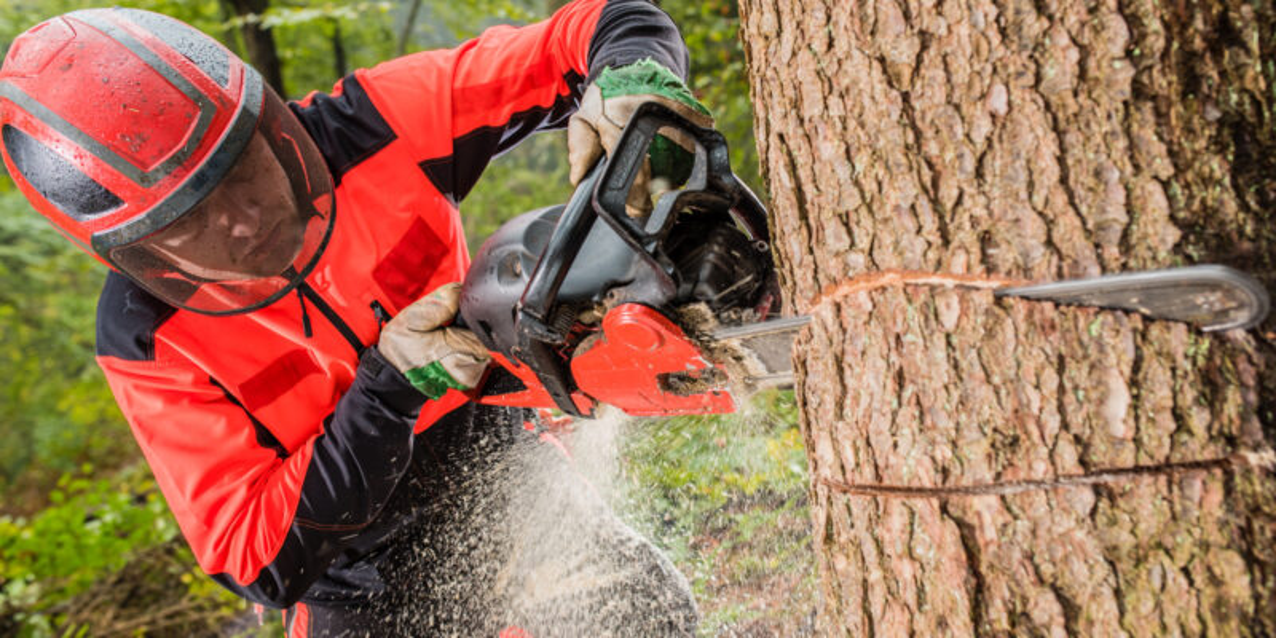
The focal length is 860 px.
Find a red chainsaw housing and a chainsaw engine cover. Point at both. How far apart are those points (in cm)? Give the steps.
Red chainsaw housing: pixel (627, 370), depth ≈ 86.3 cm
Chainsaw engine cover: pixel (608, 270), depth ≈ 83.0 cm
Gap in the image plane ≈ 10.1 cm
Depth gap = 86.3 - 83.0 = 3.3 cm
Straight-line distance = sqrt(gap in the image plane^2 + depth gap^2) = sqrt(10.1^2 + 3.3^2) = 10.6 cm
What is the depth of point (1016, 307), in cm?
57.5
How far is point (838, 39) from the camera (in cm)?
62.1
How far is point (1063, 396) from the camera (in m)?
0.567
